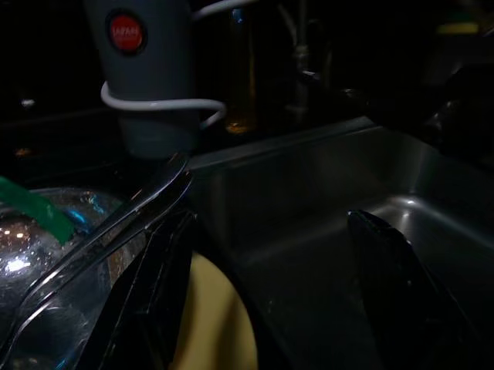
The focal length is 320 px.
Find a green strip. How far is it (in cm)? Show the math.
Pixel: (30, 208)
Edges: (29, 216), (43, 197)
Size in pixels = sqrt((43 - 29)**2 + (216 - 197)**2) = 24 px
True size ~ 1.4 cm
Distance from the camera = focal length * true size / size in pixels = 320 * 1.4 / 24 = 18.7 cm
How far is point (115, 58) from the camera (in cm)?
35.0
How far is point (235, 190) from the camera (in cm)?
45.8
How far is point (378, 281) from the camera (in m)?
0.085
